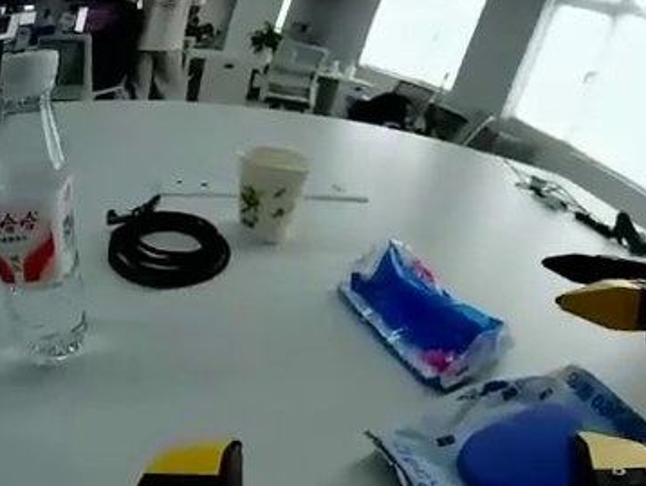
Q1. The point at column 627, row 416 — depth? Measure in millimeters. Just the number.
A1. 203

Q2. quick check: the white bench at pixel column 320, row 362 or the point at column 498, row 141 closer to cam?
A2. white bench at pixel column 320, row 362

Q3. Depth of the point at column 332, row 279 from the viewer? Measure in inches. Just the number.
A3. 13.7

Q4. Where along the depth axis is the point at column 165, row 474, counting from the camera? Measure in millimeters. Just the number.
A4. 81

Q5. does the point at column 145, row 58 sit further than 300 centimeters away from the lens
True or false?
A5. false

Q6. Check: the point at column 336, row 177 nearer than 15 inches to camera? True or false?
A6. false

